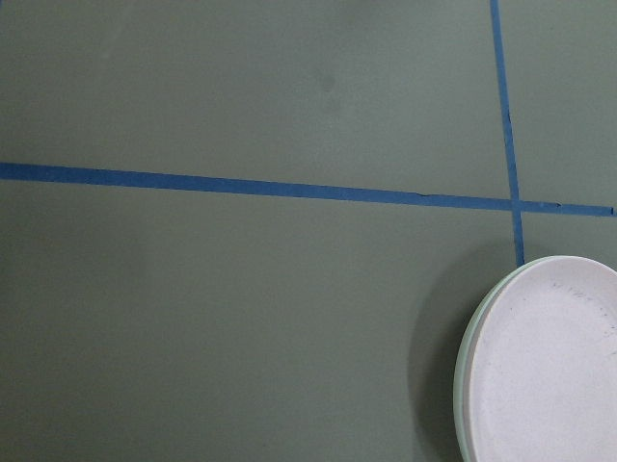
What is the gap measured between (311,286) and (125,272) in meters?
0.124

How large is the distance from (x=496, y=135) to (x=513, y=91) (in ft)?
0.168

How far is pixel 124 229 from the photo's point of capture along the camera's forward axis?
0.928 feet

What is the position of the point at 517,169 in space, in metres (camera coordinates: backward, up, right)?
(-0.402, 0.057, 0.187)

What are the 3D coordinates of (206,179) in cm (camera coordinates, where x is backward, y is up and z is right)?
(-30.4, 3.7, -6.9)

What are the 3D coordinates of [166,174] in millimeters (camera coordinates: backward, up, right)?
(-296, 39, -94)

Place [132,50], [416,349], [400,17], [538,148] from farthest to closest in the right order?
[538,148] > [400,17] > [416,349] > [132,50]

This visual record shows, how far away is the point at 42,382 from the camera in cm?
25.6

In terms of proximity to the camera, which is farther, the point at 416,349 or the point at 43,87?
the point at 416,349

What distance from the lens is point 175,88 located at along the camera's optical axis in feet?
1.000

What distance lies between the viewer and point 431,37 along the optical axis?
38.8 centimetres

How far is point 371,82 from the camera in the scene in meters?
0.360

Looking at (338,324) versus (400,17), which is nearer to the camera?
(338,324)

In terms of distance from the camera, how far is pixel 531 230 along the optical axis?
39.8 centimetres

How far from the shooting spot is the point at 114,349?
0.891ft

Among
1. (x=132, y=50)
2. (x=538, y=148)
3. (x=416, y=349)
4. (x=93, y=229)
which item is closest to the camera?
(x=93, y=229)

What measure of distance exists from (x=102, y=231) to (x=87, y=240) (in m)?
0.010

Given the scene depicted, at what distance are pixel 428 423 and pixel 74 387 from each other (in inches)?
9.56

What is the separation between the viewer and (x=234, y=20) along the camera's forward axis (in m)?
0.326

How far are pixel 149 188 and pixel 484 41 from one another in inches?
12.77

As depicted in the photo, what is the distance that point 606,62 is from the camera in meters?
0.468

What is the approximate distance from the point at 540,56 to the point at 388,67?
0.575 feet

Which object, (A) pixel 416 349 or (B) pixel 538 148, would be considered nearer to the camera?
(A) pixel 416 349
